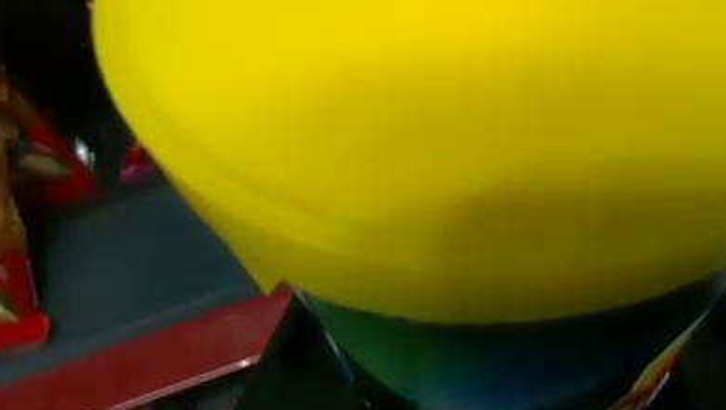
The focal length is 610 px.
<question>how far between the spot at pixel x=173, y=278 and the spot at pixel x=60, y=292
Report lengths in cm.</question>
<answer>8.5 cm</answer>
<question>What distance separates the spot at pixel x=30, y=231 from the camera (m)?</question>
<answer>0.498 m</answer>
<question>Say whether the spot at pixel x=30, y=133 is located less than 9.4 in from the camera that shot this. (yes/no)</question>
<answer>no</answer>
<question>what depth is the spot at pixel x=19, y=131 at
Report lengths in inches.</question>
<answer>19.9 in</answer>
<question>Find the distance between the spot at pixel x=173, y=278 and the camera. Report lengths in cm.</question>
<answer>40.2 cm</answer>
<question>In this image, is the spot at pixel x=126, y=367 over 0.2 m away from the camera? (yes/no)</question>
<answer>yes</answer>
